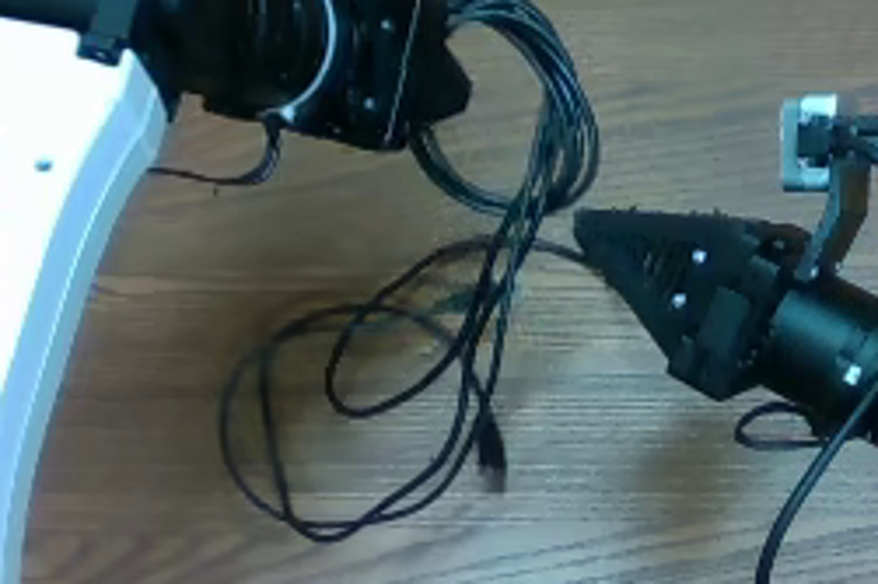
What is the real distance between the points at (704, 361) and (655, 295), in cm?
6.7
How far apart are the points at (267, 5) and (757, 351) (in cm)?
24.3
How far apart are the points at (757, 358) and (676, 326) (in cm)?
3.9
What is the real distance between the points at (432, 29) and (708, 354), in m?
0.172
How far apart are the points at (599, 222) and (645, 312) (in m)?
0.048
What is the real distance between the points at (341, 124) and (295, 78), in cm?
3.2
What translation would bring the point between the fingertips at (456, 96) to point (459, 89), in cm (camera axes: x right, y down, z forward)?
0.2, -0.2, -0.6
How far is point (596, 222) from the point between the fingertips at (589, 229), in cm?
0.8
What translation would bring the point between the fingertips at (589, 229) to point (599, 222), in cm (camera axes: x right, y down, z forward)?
0.4, -0.3, -0.8
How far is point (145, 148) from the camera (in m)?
0.499
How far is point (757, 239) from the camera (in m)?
0.672
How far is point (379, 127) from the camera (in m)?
0.625
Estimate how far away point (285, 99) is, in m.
0.619
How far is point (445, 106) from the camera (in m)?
0.715
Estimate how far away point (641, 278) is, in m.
0.717
